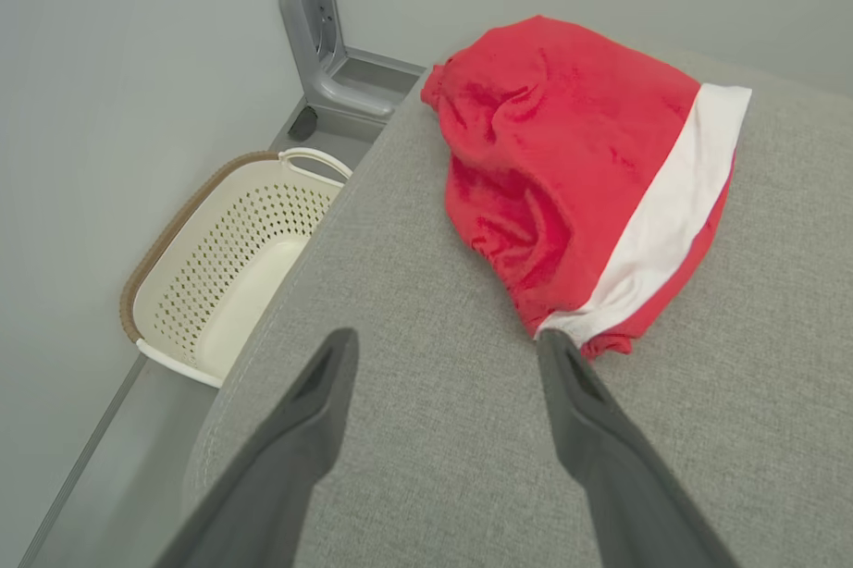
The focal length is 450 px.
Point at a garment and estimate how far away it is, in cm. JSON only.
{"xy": [573, 158], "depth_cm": 26.1}
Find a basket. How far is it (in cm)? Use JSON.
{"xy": [229, 250], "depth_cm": 61.3}
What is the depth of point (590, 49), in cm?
31.8
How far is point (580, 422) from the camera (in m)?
0.08
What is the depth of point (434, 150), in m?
0.33
